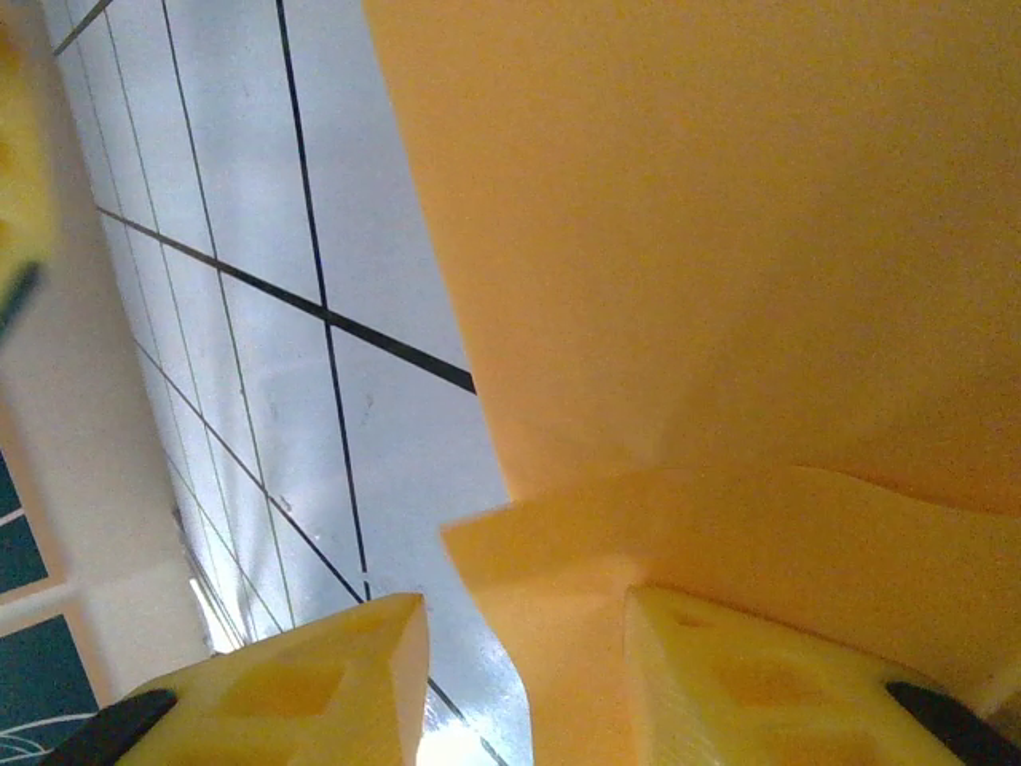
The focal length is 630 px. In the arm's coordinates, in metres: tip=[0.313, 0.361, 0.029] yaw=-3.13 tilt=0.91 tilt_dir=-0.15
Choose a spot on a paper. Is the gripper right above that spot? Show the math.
Paper: at (718, 240)
Where the gripper would land: (576, 593)
Offset right in the picture: about 0.018 m
Offset up in the picture: about 0.056 m
Picture right, in the arm's axes = (cos(yaw), sin(yaw)) = (cos(-3.13), sin(-3.13)) = (-1.000, -0.012)
Picture up, in the arm's axes = (-sin(yaw), cos(yaw)) = (0.012, -1.000)
Move = offset right * picture right + offset up * picture up = 0.018 * (-1.000, -0.012) + 0.056 * (0.012, -1.000) = (-0.017, -0.056) m
Target = tip + move = (0.313, 0.361) + (-0.017, -0.056) = (0.296, 0.305) m
Distance to move = sqrt((-0.017)^2 + (-0.056)^2) = 0.059 m
Lined up (within 0.02 m)? 0.059 >= 0.02, so no
